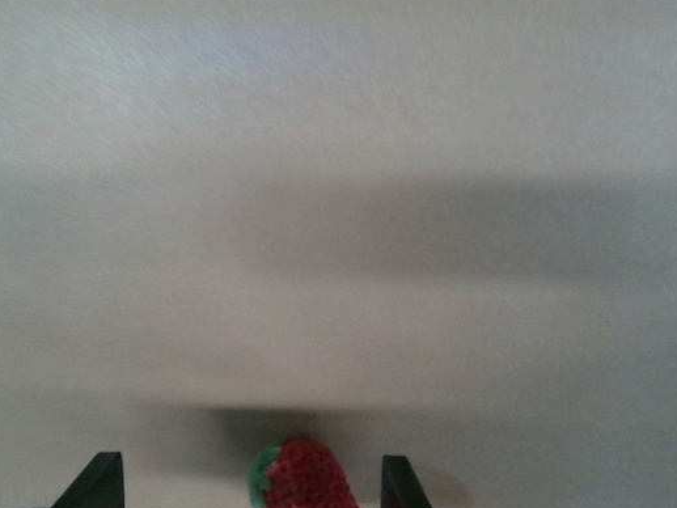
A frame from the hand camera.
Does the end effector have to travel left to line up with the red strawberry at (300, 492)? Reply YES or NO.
NO
